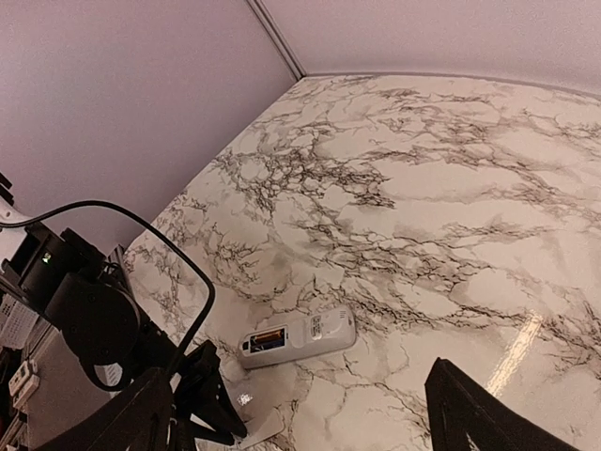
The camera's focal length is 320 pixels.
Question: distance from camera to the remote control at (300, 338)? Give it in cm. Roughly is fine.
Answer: Approximately 32 cm.

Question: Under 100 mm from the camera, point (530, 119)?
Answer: No.

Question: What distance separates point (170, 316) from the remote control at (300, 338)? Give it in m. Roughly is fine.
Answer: Close to 0.27 m.

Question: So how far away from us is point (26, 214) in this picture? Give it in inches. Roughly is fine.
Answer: 24 in, roughly.

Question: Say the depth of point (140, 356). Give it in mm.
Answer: The camera is 249 mm from point (140, 356).

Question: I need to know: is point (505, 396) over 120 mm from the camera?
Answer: Yes.

